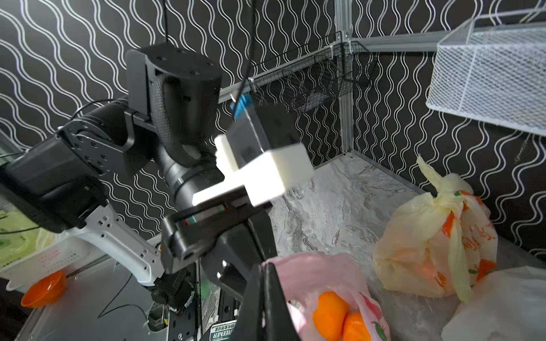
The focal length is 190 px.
(1) Tell me the distance between the spot at pixel x=258, y=54 and the yellowish bag at pixel x=424, y=245. Answer in a sentence.
Solution: The distance is about 624 mm.
(2) distance camera the yellowish bag at pixel x=424, y=245
Tell me briefly.
Solution: Looks like 366 mm.
(3) Do you think the knot at pixel x=442, y=201 or the spot at pixel x=258, y=54 is closer to the camera? Answer in a sentence.
Solution: The nearer one is the knot at pixel x=442, y=201.
